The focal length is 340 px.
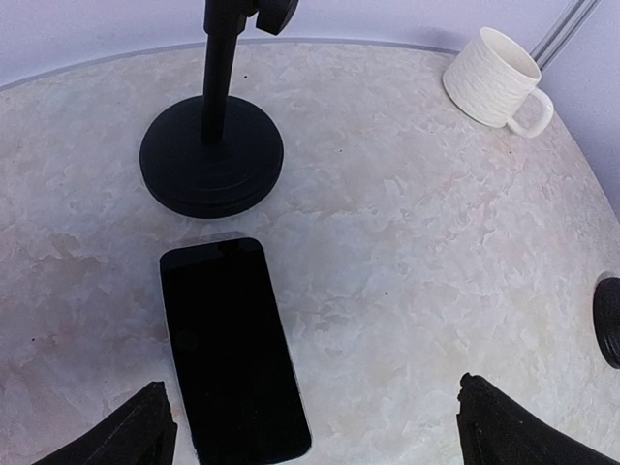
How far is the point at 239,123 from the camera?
0.830ft

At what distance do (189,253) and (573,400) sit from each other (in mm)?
368

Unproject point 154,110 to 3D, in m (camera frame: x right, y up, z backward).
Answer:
(-0.136, 0.106, -0.265)

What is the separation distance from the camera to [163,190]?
0.222 meters

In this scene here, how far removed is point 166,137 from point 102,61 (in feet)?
0.544

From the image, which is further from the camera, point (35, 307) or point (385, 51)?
point (385, 51)

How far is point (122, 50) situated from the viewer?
1.006ft

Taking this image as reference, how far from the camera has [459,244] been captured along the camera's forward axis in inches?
10.84

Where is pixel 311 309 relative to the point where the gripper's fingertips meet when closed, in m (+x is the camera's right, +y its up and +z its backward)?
(-0.001, 0.000, -0.131)

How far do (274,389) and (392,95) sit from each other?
303mm

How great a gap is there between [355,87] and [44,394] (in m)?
0.377

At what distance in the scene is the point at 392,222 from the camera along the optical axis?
0.269m

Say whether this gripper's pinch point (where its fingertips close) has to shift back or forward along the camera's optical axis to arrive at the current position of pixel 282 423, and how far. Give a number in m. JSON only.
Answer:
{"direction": "forward", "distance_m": 0.088}

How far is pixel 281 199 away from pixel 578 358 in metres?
0.331

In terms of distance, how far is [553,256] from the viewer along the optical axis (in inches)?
11.84

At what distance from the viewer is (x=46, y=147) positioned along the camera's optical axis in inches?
8.93

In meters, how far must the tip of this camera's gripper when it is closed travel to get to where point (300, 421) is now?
0.110

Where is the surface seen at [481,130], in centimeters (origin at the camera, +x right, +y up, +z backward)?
(20.0, 12.0, -35.4)

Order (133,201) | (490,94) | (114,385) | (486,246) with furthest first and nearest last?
(490,94)
(486,246)
(133,201)
(114,385)

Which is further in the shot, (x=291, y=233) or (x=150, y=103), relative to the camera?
(x=150, y=103)

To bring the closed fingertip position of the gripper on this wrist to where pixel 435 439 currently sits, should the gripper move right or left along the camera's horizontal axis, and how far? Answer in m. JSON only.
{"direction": "right", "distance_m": 0.087}

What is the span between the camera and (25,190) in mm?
208

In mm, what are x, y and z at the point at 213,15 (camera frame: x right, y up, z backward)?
(-47, 106, -139)

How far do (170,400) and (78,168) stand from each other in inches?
7.46

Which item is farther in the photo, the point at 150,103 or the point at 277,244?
the point at 150,103

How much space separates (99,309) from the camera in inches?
7.52

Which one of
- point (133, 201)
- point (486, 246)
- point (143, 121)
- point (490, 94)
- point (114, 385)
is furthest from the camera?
point (490, 94)
